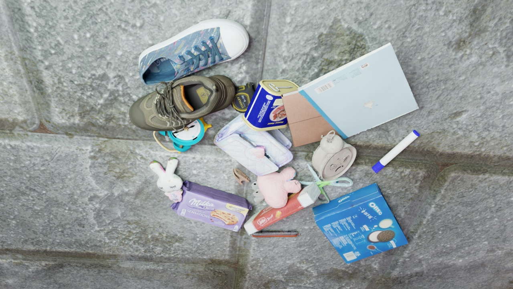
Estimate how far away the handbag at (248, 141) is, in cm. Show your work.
Opposite edges: (228, 123), (283, 165)
True size ≈ 16.5 cm
Size in the image = sqrt((283 - 228)^2 + (165 - 123)^2) = 69 px
Focal length ≈ 370 px
Distance from the camera = focal length * true size / size in the image = 370 * 16.5 / 69 = 88.5 cm
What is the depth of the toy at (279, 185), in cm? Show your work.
Opposite edges: (262, 195), (298, 181)
True size ≈ 9.9 cm
Size in the image = sqrt((298 - 262)^2 + (195 - 181)^2) = 39 px
Distance from the camera = focal length * true size / size in the image = 370 * 9.9 / 39 = 93.9 cm
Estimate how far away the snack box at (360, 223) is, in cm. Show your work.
Opposite edges: (326, 237), (391, 211)
True size ≈ 20.3 cm
Size in the image = sqrt((391 - 326)^2 + (237 - 211)^2) = 70 px
Distance from the camera = focal length * true size / size in the image = 370 * 20.3 / 70 = 107.3 cm
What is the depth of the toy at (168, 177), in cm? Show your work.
Opposite edges: (170, 158), (179, 202)
True size ≈ 11.5 cm
Size in the image = sqrt((179 - 170)^2 + (202 - 158)^2) = 45 px
Distance from the camera = focal length * true size / size in the image = 370 * 11.5 / 45 = 94.6 cm
